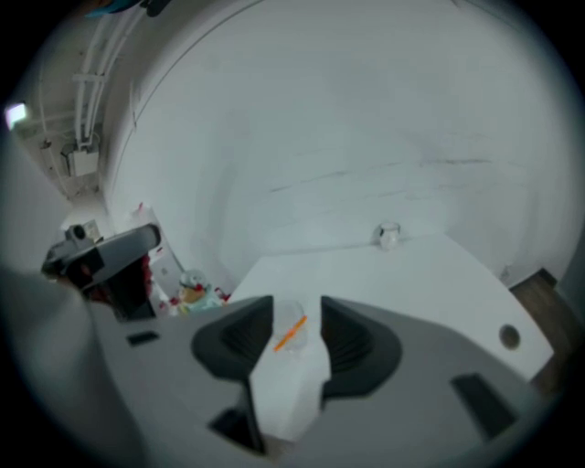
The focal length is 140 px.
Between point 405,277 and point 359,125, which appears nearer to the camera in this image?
point 405,277

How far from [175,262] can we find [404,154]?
1.810m

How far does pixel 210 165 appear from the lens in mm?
607

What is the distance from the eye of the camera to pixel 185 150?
0.608 m

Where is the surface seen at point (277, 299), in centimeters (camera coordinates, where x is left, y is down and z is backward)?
(5.9, 23.4, -43.3)

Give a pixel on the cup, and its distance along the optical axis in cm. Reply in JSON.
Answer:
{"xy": [290, 310], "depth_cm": 33.0}

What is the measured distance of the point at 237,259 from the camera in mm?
813

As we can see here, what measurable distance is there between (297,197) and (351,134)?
12.48 inches

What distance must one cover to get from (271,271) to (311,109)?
0.670m

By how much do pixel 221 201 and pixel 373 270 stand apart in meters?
0.760

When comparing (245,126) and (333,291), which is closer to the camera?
(333,291)

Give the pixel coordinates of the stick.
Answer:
(290, 334)

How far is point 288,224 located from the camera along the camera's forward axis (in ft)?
2.038

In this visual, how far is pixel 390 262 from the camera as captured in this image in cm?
42.1

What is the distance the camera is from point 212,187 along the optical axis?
0.657 metres

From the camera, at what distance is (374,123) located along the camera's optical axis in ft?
1.227

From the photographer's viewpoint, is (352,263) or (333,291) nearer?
(333,291)

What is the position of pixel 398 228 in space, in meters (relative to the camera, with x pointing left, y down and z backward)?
(-0.381, -0.007, -0.441)

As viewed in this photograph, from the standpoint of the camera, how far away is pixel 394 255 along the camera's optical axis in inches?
17.41
